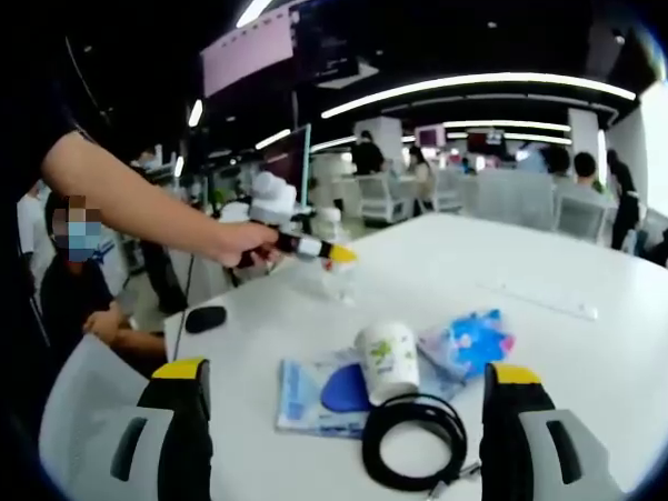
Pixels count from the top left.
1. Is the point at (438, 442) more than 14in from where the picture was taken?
no
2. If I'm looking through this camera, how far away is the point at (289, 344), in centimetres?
roughly 35.1cm
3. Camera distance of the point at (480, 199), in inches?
roughly 42.2in
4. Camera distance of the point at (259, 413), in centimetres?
roughly 22.5cm
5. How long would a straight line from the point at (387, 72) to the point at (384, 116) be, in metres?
roughly 1.561m
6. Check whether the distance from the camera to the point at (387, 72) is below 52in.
no
